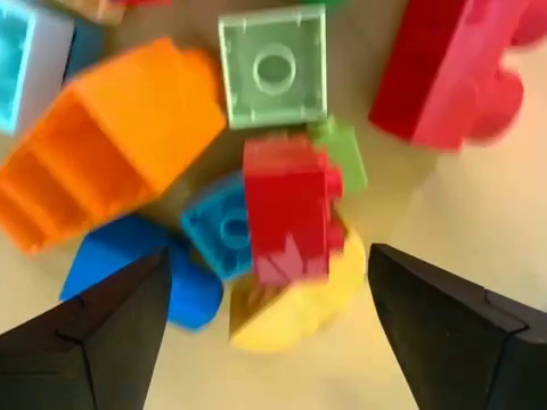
From what the wrist cam shows, up or down to be dead-on the red block @ (287, 211)?
Answer: Up.
